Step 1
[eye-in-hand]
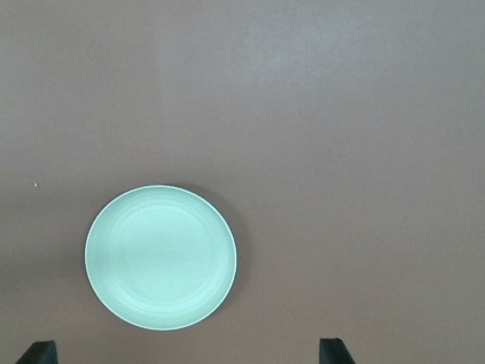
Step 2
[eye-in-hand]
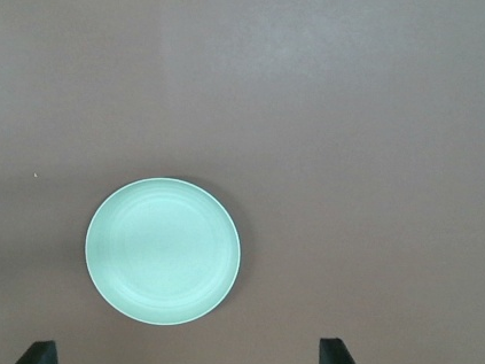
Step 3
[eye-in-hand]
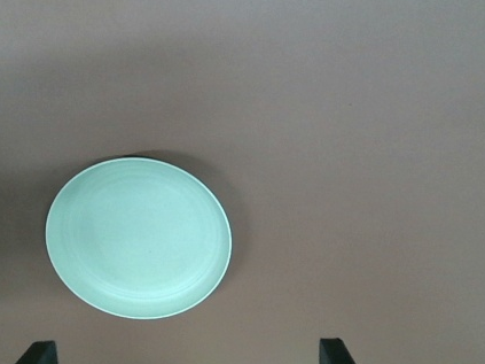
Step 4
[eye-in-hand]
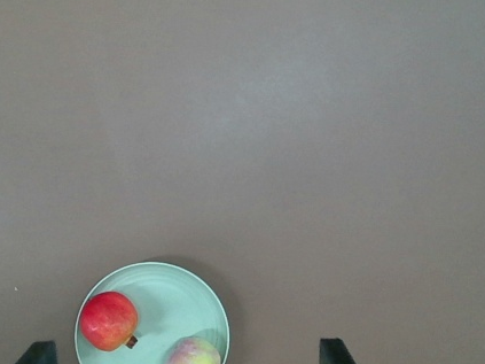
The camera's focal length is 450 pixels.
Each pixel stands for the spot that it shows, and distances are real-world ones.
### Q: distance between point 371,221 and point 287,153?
Point 371,221 and point 287,153 are 162 mm apart.

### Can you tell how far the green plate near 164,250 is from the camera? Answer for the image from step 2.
The green plate near 164,250 is at a depth of 651 mm.

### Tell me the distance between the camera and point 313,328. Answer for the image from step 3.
The camera sees point 313,328 at a depth of 626 mm.

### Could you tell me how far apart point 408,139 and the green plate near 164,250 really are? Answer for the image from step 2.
The straight-line distance between point 408,139 and the green plate near 164,250 is 387 mm.

